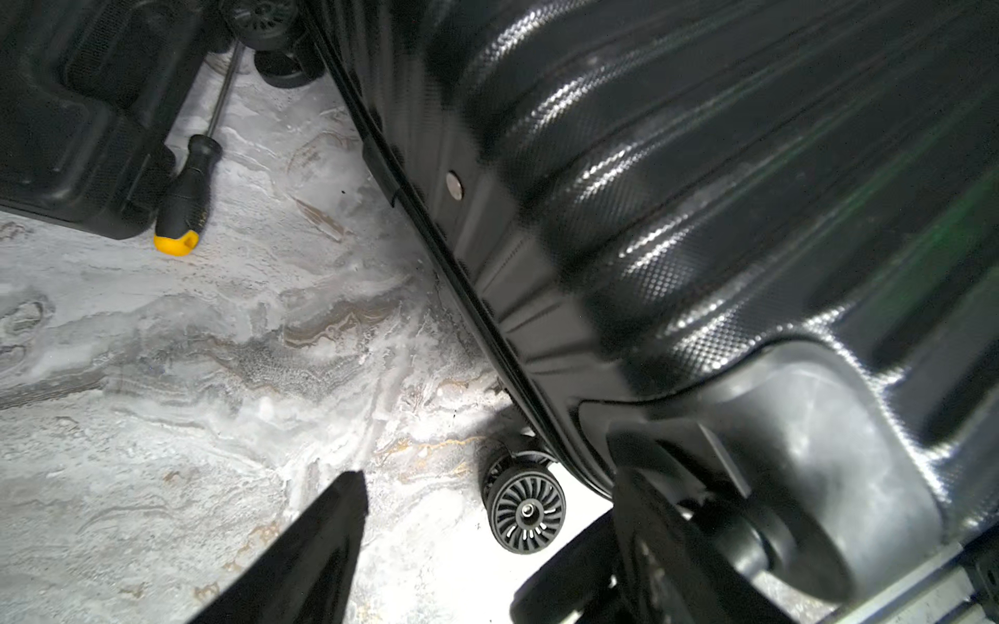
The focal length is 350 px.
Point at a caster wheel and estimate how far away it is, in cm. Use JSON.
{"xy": [525, 501], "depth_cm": 23.9}
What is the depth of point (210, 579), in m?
0.226
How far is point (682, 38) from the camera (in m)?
0.079
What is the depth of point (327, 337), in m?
0.266
